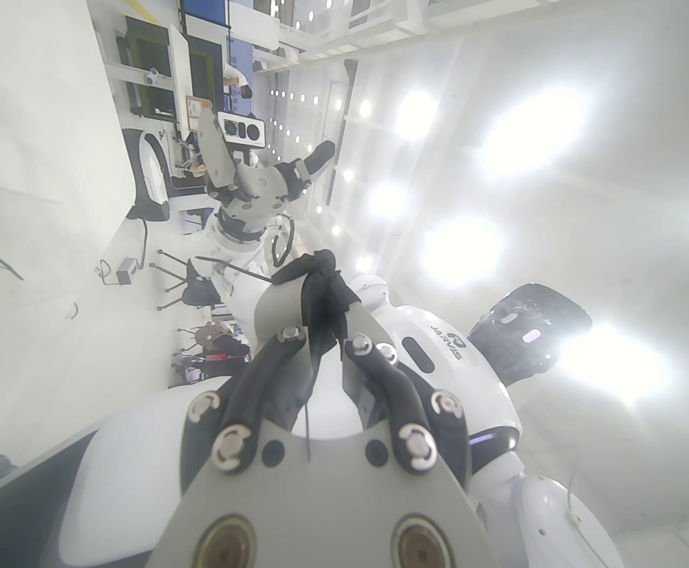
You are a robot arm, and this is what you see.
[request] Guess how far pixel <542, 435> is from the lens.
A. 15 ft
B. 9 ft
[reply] B.
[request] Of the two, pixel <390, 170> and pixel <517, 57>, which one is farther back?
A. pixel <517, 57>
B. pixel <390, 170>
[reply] B.
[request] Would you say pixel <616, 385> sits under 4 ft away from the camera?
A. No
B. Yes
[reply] A.
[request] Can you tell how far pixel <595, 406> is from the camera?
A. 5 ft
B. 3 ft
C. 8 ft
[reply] C.
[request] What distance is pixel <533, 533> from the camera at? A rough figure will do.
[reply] 1 ft.
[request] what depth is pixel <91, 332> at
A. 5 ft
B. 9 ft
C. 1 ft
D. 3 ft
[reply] A.
